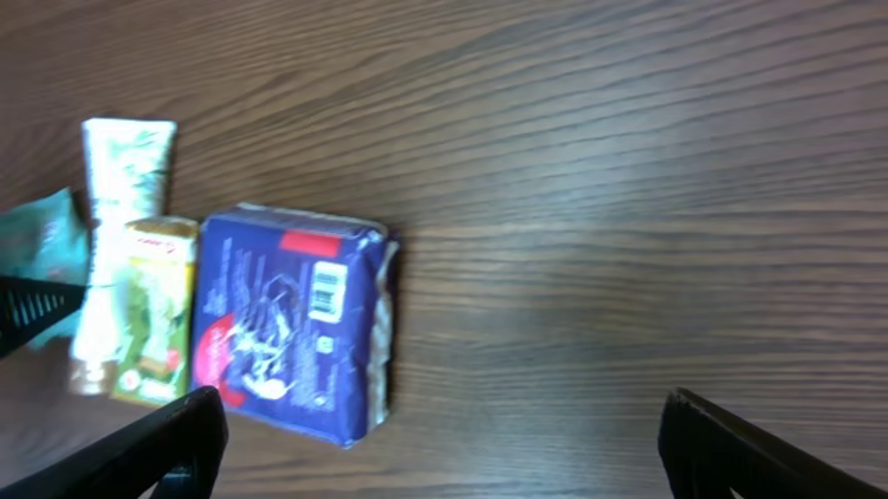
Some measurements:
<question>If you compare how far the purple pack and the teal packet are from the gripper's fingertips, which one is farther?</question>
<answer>teal packet</answer>
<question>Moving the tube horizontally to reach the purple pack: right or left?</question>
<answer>right</answer>
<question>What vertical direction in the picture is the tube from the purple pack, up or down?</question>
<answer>up</answer>
